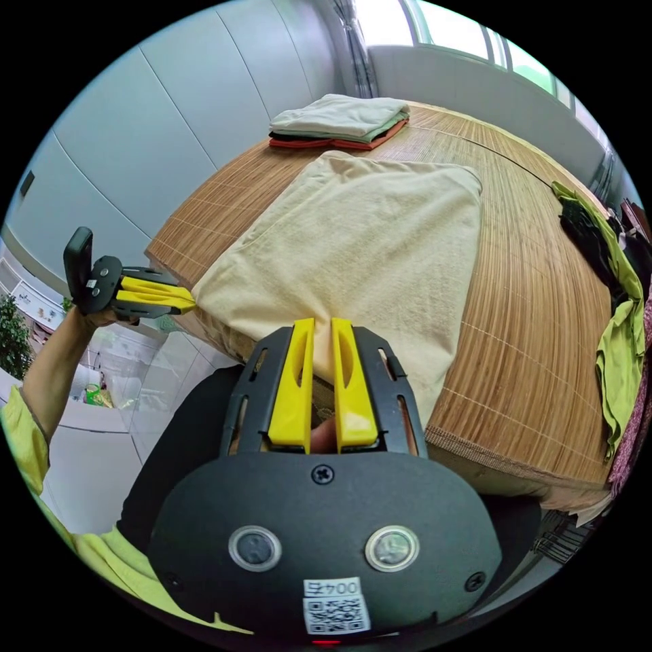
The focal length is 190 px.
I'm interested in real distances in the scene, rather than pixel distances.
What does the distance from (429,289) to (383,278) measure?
0.193 feet

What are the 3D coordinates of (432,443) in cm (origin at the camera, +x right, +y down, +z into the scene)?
(11.8, 12.3, 16.9)

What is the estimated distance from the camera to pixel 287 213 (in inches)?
11.06

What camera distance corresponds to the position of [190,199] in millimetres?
444

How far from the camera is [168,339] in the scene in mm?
1294

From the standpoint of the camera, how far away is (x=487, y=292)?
8.33 inches

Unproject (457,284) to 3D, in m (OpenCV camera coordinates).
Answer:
(0.161, -0.060, 0.197)

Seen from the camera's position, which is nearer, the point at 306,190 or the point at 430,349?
the point at 430,349

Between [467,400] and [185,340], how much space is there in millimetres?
1669

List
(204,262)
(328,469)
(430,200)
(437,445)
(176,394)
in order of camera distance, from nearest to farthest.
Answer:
1. (328,469)
2. (437,445)
3. (430,200)
4. (204,262)
5. (176,394)

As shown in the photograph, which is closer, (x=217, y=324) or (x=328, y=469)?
(x=328, y=469)

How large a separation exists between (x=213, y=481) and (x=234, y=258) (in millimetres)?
298

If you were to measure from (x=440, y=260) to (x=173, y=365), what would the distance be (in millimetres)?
1739

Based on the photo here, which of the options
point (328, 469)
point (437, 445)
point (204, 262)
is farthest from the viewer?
point (204, 262)

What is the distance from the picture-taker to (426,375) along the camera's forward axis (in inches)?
6.90

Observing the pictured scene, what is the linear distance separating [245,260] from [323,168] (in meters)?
0.28

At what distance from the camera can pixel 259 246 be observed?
0.877 feet

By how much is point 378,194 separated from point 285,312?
25.6 centimetres

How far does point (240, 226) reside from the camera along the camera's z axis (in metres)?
0.35

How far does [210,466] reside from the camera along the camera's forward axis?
0.147 ft

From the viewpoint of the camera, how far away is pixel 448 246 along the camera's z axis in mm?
215

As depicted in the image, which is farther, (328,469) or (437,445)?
(437,445)

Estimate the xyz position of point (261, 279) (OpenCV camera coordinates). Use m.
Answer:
(-0.092, -0.075, 0.250)
